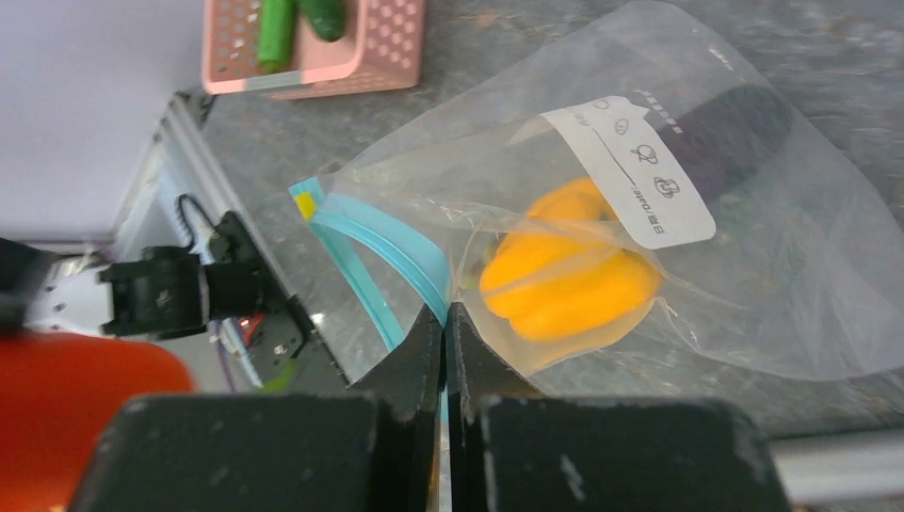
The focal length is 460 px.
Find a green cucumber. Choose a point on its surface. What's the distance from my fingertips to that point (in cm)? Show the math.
Where the fingertips would meet: at (444, 309), depth ≈ 15.0 cm
Green cucumber: at (271, 21), depth ≈ 46.2 cm
Ahead = object depth - fingertip depth = 46.2 - 15.0 = 31.2 cm
Right of the fingertips ≈ -17.8 cm
Down from the fingertips ≈ -25.4 cm
Total distance = √(ahead² + right² + down²) = √(31.2² + (-17.8)² + (-25.4)²) = 44.0 cm
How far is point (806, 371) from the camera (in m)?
0.265
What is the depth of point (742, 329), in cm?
28.2
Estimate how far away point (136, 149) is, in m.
0.661
